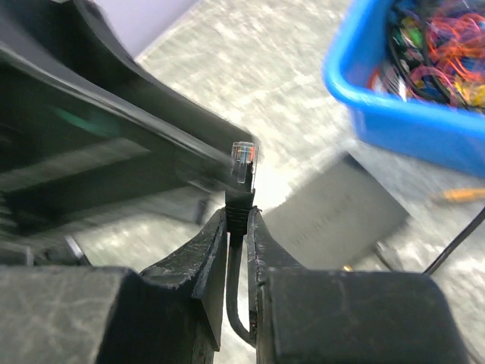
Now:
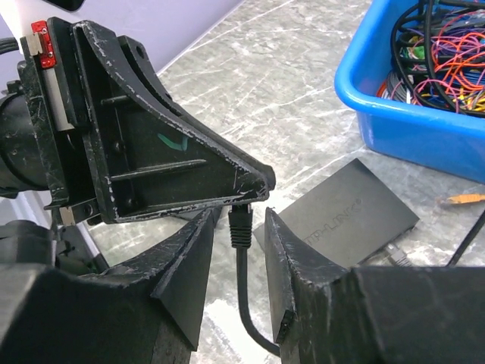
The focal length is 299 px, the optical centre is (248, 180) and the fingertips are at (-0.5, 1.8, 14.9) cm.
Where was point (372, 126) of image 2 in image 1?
[363, 118]
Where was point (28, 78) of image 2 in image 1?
out of view
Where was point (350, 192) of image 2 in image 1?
[340, 188]
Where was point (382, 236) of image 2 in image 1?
[371, 234]
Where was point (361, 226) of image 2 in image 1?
[350, 223]
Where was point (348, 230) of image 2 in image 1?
[337, 228]
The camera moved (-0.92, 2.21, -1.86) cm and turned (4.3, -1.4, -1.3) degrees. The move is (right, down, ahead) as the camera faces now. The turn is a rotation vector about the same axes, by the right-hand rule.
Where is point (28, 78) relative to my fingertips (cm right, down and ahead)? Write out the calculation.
Same point in image 1: out of view, so can't triangulate
Estimated depth ≈ 13.6 cm
Right of the camera = (x - centre x) * depth / focal length = (28 - 248) * 13.6 / 299 = -10.0 cm
Down from the camera = (y - centre y) * depth / focal length = (78 - 180) * 13.6 / 299 = -4.6 cm
Offset = (right, down, depth) - fingertips = (-10.0, -4.6, 13.6) - (-0.5, 1.8, 14.9) = (-9.5, -6.4, -1.3) cm
Would the fingertips close on that exact spot? no
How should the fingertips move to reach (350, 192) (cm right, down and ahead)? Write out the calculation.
Same point in image 1: (340, 188)
Lens distortion: small
Corrected for the turn = (340, 188) rotated by (-4.3, 1.4, 1.3) degrees = (348, 213)
Parallax in y = 213 - 192 = 21 px
Pixels from centre = 213 - 180 = 33 px
Depth = (focal length * move down - pixels from centre * move ahead) / parallax = (299 * 2.21 - 33 * (-1.86)) / 21 = (660.79 - (-61.38)) / 21 = 722.17 / 21 = 34.4 cm
Right of the camera = (x - centre x) * depth / focal length = (350 - 248) * 34.4 / 299 = 11.7 cm
Down from the camera = (y - centre y) * depth / focal length = (192 - 180) * 34.4 / 299 = 1.4 cm
Offset = (right, down, depth) - fingertips = (11.7, 1.4, 34.4) - (-0.5, 1.8, 14.9) = (12.2, -0.4, 19.5) cm
Would the fingertips close on that exact spot? no
